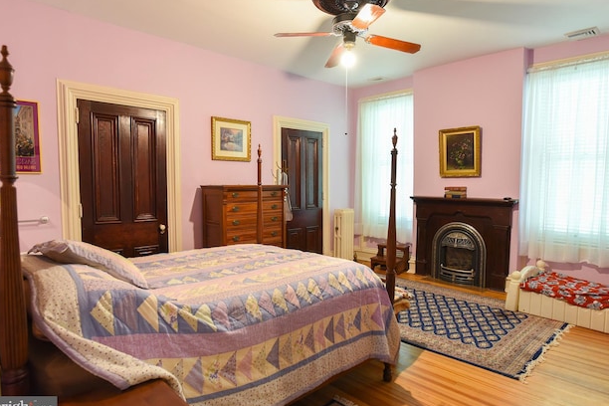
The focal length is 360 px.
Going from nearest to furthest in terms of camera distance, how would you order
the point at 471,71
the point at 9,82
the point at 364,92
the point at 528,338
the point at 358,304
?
the point at 9,82 < the point at 358,304 < the point at 528,338 < the point at 471,71 < the point at 364,92

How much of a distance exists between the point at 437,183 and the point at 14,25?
15.9 ft

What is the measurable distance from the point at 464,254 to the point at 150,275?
4.04m

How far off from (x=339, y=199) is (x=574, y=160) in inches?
126

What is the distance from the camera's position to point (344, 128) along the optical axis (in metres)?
6.05

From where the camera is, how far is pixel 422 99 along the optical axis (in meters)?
5.10

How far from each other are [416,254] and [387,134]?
190cm

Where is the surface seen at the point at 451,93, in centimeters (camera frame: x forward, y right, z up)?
(482, 197, 148)

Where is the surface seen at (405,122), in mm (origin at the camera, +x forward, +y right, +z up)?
(5460, 1539, 1218)

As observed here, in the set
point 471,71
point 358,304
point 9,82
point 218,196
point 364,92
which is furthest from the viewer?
point 364,92

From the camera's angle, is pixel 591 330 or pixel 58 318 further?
pixel 591 330

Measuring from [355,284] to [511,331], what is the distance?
6.25ft

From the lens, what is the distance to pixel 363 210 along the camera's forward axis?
19.5ft

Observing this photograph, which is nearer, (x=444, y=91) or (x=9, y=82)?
(x=9, y=82)

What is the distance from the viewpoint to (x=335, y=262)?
242cm

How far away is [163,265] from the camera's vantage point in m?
2.32

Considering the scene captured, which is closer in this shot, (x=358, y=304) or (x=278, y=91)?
(x=358, y=304)

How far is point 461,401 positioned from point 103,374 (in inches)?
81.6

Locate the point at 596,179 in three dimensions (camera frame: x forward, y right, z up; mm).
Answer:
(3787, 3098, 247)

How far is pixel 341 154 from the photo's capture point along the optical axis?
604 centimetres

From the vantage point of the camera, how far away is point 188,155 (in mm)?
4107

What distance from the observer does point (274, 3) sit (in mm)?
3109

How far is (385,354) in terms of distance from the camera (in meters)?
2.31
